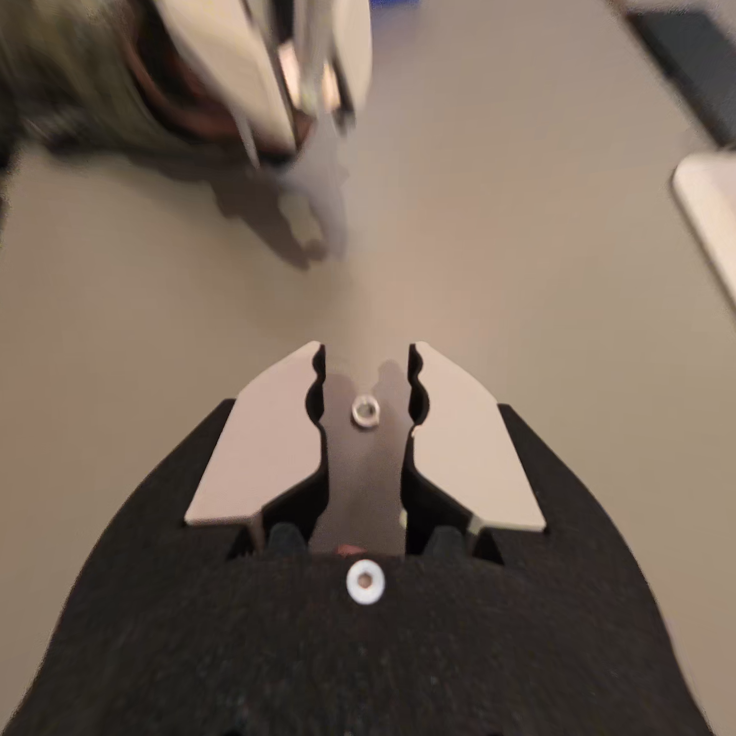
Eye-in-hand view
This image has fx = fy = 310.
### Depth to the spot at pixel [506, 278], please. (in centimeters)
22.4

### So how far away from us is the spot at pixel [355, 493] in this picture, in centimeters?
17.5

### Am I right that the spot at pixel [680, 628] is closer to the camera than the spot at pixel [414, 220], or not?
Yes.

